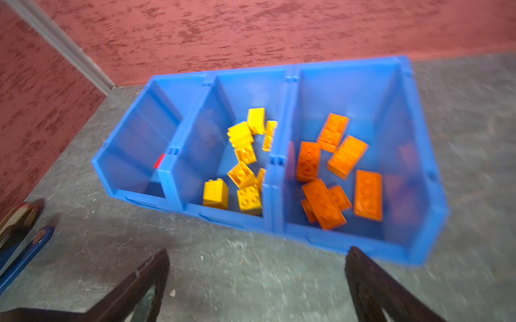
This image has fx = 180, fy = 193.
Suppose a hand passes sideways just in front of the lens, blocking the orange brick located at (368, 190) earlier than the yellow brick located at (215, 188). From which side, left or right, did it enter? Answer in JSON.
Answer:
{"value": "right"}
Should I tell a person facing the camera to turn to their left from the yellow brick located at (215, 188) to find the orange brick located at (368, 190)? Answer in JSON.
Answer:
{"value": "yes"}
